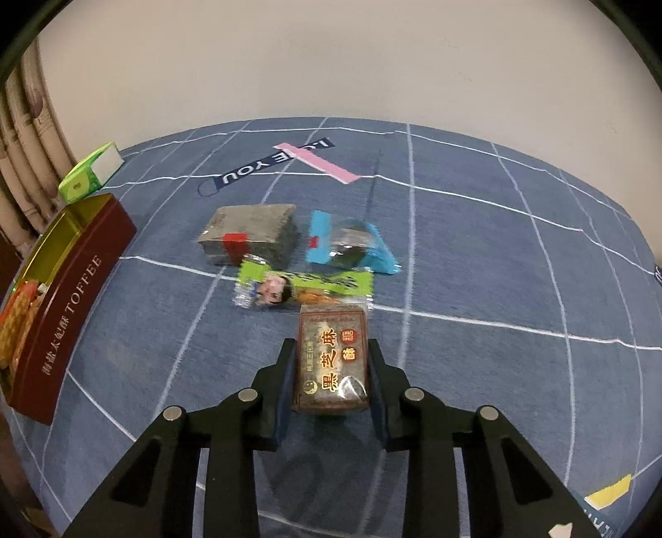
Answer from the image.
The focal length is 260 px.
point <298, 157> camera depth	0.251 meters
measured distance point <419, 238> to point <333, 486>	0.163 meters
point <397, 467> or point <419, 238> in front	point <397, 467>
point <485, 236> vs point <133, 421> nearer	point <133, 421>
